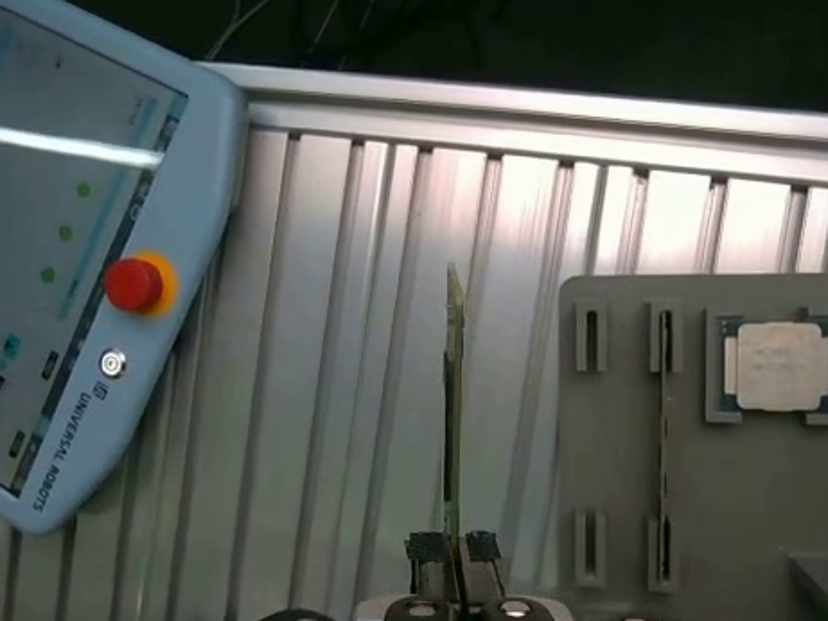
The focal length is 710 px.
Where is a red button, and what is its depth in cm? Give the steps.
Position in the image: (133, 282)
Edge pixels: (105, 285), (162, 285)
Size in pixels = 162 - 105 = 57 px
True size ~ 3.0 cm
Depth = focal length * true size / size in pixels = 710 * 3.0 / 57 = 37.4 cm
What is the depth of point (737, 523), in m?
0.364
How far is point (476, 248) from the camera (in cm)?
40.1
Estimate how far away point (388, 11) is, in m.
1.242
